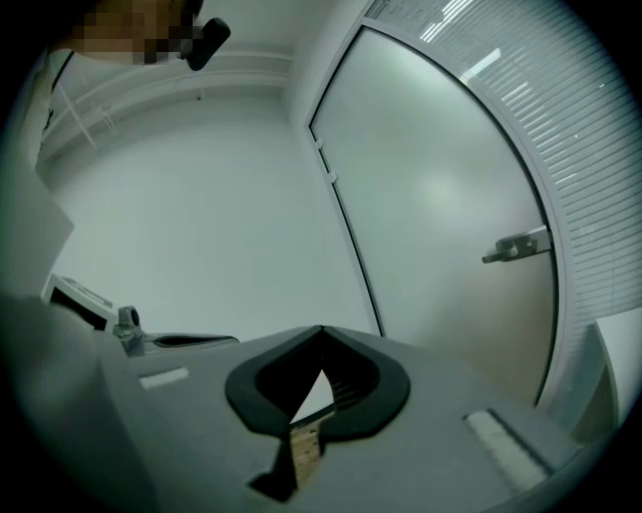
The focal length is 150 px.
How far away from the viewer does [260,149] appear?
101.3 cm

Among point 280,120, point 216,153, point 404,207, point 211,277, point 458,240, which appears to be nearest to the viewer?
point 458,240

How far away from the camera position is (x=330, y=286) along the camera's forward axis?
99.3 centimetres

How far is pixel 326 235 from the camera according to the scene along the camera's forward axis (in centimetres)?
105.8

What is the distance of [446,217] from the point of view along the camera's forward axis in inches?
16.78

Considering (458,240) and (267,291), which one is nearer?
(458,240)

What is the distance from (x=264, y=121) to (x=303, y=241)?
1.227 meters

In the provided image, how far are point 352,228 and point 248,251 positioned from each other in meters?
0.641

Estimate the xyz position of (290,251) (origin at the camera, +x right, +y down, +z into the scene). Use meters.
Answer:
(-0.206, -0.012, 0.942)

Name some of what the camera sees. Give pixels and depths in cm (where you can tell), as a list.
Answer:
- handle (517, 245)
- door (441, 220): 44.5 cm

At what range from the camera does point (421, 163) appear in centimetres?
44.6

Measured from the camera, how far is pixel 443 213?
1.417ft

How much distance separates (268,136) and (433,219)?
137.5 cm

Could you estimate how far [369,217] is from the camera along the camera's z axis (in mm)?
749

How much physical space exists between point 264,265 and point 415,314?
2.801 feet

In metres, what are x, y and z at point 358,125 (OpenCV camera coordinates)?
(0.181, -0.652, 0.621)

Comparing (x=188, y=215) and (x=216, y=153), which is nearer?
(x=188, y=215)

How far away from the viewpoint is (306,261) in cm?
96.9
